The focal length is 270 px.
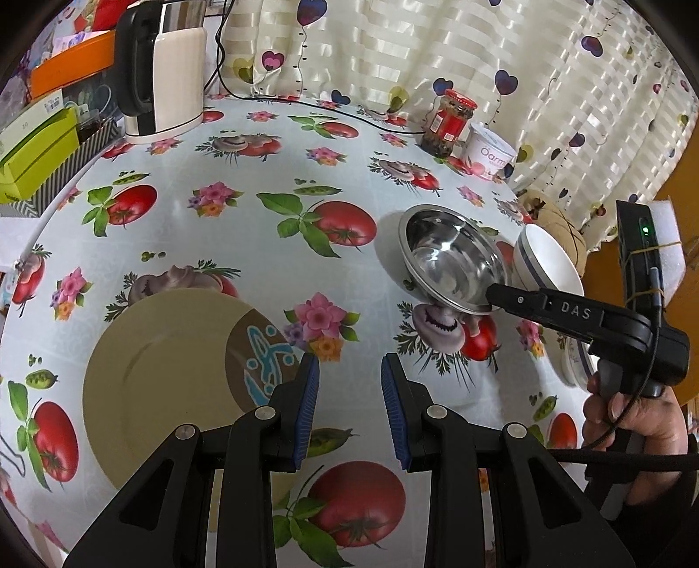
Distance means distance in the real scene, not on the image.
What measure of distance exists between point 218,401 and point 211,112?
48.5 cm

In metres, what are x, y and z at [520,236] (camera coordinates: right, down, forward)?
(0.187, -0.062, 0.242)

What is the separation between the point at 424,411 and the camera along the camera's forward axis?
0.248 ft

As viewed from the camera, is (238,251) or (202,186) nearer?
(238,251)

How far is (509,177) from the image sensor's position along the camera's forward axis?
54.2cm

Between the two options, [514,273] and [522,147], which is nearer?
[514,273]

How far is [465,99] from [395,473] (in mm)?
532

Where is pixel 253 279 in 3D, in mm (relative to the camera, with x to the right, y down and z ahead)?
(-76, -11, 208)

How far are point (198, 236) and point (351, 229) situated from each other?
0.150 meters

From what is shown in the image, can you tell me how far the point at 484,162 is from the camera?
433 millimetres

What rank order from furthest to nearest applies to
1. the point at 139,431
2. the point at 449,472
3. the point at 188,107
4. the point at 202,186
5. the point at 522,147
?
the point at 522,147 → the point at 188,107 → the point at 202,186 → the point at 139,431 → the point at 449,472

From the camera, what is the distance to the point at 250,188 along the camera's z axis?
264 millimetres

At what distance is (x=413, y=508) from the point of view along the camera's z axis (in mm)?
142

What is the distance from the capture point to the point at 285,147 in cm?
32.6

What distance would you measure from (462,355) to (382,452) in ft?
0.370

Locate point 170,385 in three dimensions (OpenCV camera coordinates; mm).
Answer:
(-109, 57, 132)

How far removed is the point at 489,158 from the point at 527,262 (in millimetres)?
316

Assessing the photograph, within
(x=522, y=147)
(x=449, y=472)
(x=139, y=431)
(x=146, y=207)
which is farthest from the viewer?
(x=522, y=147)

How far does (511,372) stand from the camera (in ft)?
0.740

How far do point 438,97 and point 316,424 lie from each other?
601 millimetres

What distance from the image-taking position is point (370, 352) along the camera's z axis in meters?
0.201

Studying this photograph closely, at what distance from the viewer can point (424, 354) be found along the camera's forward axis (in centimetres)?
21.3

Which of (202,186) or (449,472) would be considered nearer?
(449,472)
